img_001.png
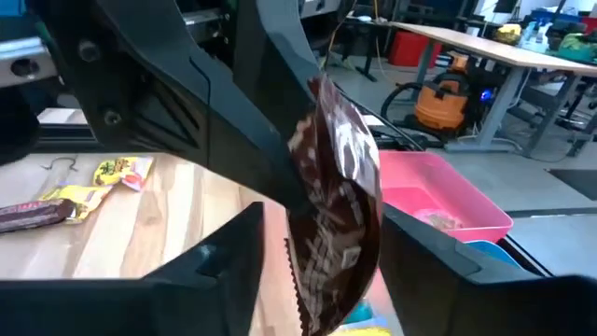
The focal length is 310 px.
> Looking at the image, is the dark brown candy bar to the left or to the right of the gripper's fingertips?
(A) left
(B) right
A
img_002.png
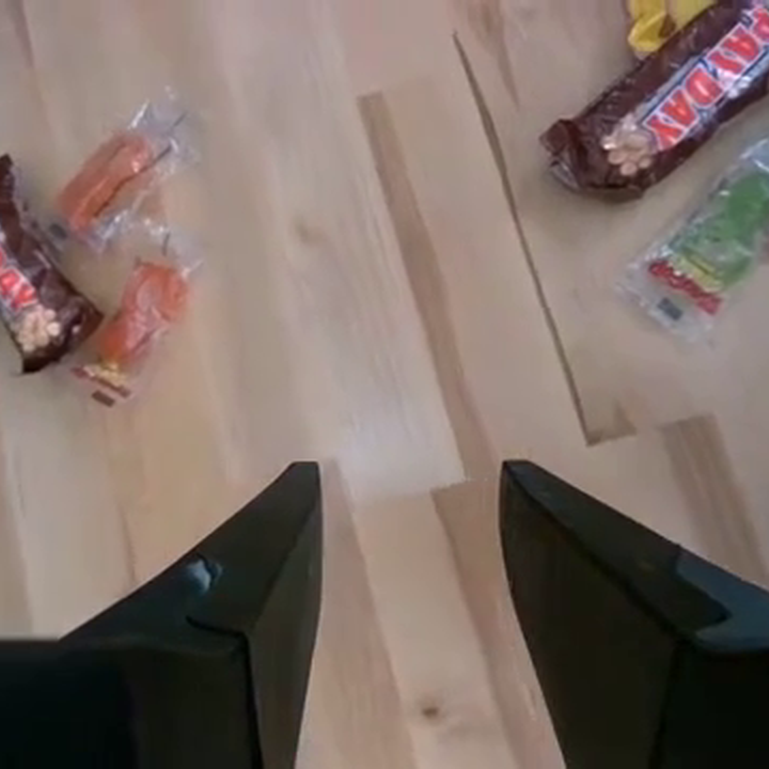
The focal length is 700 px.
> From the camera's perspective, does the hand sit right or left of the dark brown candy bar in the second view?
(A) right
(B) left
B
